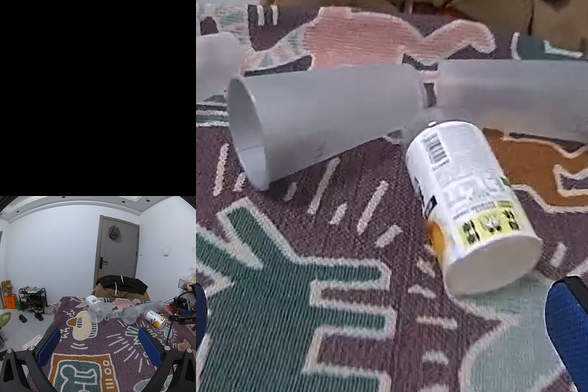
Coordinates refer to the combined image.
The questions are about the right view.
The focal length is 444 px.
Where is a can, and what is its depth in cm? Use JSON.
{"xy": [472, 212], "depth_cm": 24.6}
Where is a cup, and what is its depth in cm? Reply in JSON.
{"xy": [325, 126], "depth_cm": 30.9}
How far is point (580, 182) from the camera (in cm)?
34.9
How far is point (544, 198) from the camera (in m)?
0.333
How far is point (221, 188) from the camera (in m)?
0.325
